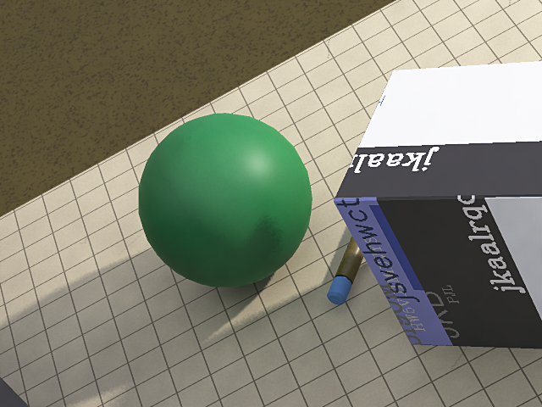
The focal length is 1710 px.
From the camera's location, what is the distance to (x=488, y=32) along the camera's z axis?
72.6 cm

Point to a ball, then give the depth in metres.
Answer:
[224, 200], 0.629 metres

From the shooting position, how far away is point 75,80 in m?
2.367

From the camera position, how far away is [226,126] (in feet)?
2.113

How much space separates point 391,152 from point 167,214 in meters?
0.104

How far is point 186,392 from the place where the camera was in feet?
2.123

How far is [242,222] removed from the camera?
0.631 meters

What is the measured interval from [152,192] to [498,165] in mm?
152

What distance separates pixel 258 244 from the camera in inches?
25.08

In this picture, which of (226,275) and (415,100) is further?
(226,275)

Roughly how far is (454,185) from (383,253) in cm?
4.4

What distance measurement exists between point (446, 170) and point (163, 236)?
0.133m

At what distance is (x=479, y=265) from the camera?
0.566m

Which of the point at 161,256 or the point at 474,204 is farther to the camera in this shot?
the point at 161,256

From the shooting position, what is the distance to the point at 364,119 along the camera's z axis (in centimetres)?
71.9

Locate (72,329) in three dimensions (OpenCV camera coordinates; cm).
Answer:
(-8.1, 5.2, 70.1)

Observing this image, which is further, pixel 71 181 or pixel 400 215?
pixel 71 181

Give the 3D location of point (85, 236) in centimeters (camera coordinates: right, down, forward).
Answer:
(-8.0, 1.4, 74.2)
